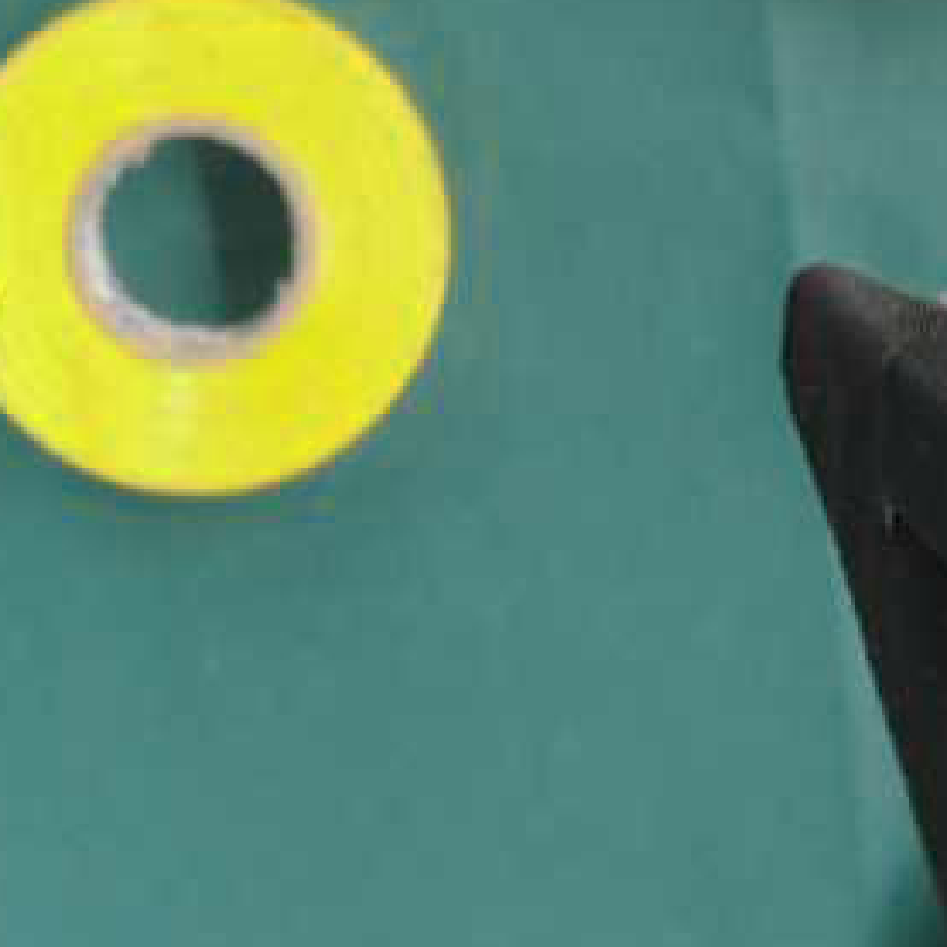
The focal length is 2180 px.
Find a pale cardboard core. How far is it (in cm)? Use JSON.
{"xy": [179, 343], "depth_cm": 32.1}
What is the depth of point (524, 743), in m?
0.342
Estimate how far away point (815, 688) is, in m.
0.339
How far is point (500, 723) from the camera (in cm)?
34.1
